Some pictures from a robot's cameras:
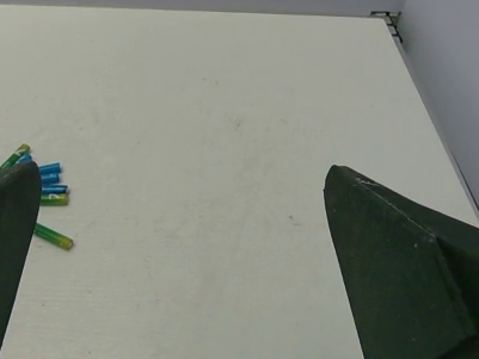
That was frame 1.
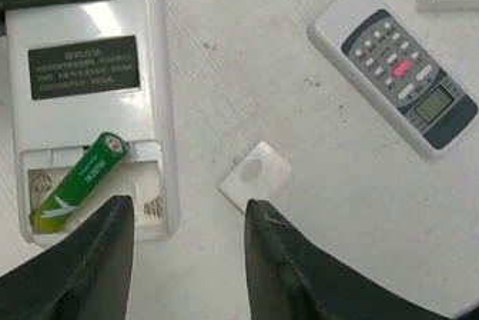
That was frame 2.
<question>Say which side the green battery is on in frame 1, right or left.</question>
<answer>left</answer>
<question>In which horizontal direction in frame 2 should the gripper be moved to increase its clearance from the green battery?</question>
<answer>right</answer>
